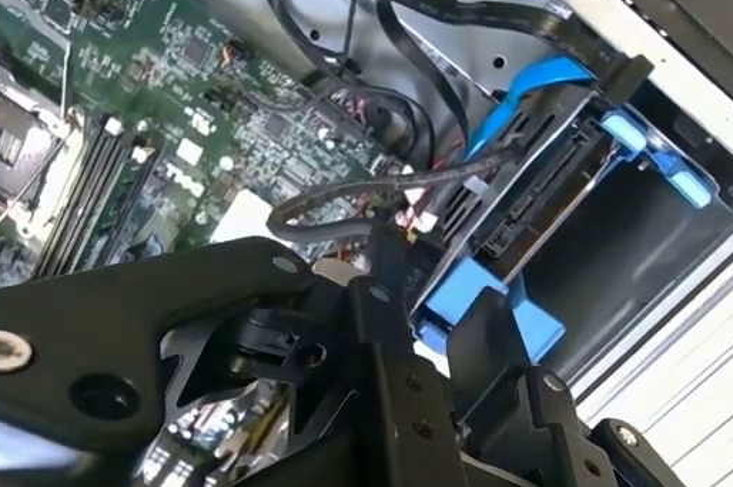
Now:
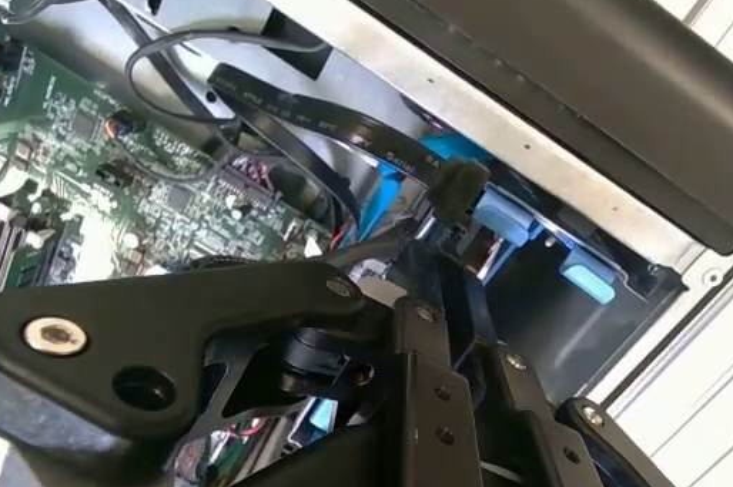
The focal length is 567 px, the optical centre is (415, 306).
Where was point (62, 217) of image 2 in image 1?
[162, 137]
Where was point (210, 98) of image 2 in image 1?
[314, 37]
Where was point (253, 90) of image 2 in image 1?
[428, 1]
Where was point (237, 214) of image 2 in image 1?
[330, 144]
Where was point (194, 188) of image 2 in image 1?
[291, 119]
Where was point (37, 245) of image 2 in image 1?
[141, 160]
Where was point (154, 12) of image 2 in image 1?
out of view
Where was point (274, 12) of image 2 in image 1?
out of view
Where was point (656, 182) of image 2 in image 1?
out of view
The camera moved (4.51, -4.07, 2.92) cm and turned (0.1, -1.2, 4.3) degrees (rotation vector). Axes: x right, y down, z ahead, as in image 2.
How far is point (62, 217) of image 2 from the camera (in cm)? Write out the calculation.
Match in image 1: (162, 137)
Lens distortion: small
With the camera's turn undone = (162, 137) rotated by (-0.1, 1.2, -4.3) degrees = (164, 158)
Disparity in x = 164 - 62 = 102 px
Pixels from centre = 164 - 415 = -251 px
Depth = (focal length × move right - pixels from centre × move ahead) / disparity = (567 × 4.51 - (-251) × 2.92) / 102 = (2557.17 - (-732.92)) / 102 = 3290.09 / 102 = 32.3 cm
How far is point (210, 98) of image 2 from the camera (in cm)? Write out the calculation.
Match in image 1: (314, 37)
Lens distortion: small
With the camera's turn undone = (314, 37) rotated by (-0.1, 1.2, -4.3) degrees = (307, 47)
Disparity in x = 307 - 210 = 97 px
Pixels from centre = 307 - 415 = -108 px
Depth = (focal length × move right - pixels from centre × move ahead) / disparity = (567 × 4.51 - (-108) × 2.92) / 97 = (2557.17 - (-315.36)) / 97 = 2872.53 / 97 = 29.6 cm
